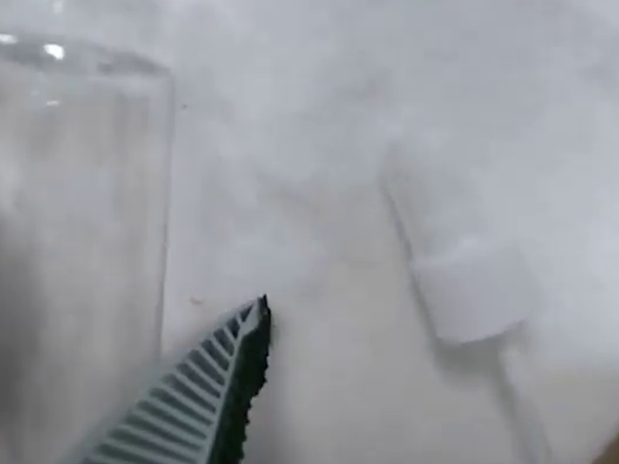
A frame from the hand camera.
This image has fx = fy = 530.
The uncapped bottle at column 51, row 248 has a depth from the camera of 12.8 cm.
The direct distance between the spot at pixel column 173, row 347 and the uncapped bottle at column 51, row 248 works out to 3.8 cm.
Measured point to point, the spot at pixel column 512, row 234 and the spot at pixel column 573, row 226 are 1.4 cm apart.
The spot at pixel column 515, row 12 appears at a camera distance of 12.4 cm.
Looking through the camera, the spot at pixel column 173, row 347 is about 12.8 cm away.
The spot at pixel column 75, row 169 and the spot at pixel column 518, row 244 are 10.7 cm apart.
